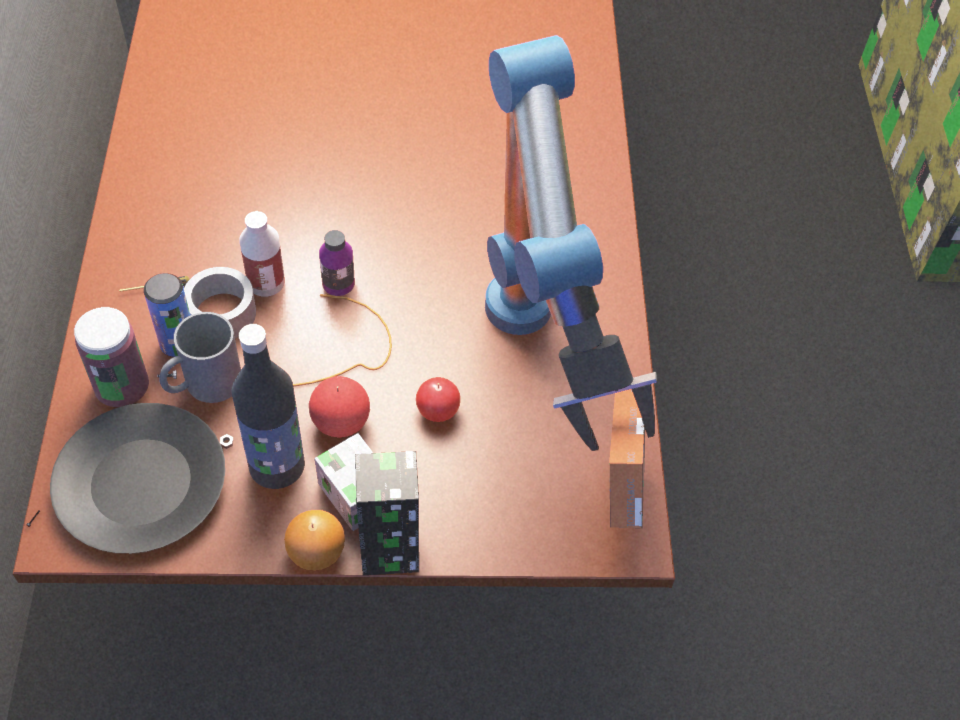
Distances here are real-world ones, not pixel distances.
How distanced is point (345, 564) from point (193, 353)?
385 mm

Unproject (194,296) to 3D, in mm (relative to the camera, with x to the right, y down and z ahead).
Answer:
(-416, -93, 1805)

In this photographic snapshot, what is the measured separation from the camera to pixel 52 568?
158.5 centimetres

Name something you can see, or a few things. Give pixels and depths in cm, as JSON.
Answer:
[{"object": "mug", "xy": [206, 371], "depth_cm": 167.3}, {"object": "plate", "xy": [137, 478], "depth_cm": 166.0}]

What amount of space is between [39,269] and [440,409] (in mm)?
1226

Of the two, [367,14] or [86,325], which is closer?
[86,325]

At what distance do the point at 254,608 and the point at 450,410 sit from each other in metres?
1.030

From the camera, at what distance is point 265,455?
159.1cm

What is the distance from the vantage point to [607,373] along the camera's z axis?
1.518m

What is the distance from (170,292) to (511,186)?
483mm

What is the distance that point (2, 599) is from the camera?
2.349m

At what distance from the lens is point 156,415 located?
5.587 ft

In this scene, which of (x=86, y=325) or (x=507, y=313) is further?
(x=507, y=313)

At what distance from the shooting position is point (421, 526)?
1.640m

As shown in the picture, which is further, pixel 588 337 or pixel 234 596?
pixel 234 596

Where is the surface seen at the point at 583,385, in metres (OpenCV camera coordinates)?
(0.128, 0.032, 1.530)

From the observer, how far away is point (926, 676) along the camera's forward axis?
8.221 ft

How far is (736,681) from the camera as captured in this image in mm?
2484
